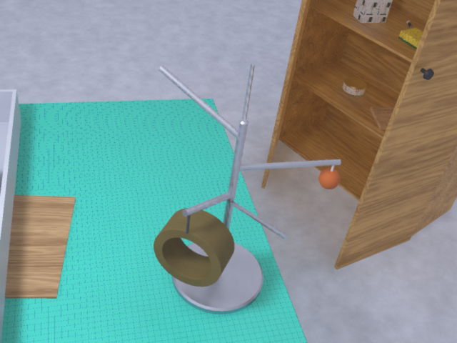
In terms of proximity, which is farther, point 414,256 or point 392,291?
point 414,256

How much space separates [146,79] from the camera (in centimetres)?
252.3

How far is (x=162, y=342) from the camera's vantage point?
771 mm

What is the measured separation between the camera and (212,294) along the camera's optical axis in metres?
0.83

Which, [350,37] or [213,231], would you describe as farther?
[350,37]

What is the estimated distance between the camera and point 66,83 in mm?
2419

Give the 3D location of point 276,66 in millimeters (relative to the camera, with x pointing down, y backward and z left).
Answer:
(-529, -2769, -244)

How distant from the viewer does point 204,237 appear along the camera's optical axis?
0.72m

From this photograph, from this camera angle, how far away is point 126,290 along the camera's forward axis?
831 mm

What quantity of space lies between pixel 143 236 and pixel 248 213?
26.3 cm

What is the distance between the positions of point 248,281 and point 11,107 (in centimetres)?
55.0

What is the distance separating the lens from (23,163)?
3.343ft

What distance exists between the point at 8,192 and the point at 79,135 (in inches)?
9.93

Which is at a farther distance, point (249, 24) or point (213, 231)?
point (249, 24)

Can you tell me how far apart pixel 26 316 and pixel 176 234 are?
0.25 meters

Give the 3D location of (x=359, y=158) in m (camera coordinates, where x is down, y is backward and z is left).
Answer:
(-0.051, -2.244, -0.537)

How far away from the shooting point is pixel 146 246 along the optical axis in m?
0.90

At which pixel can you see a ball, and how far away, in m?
(329,179), 0.763 m
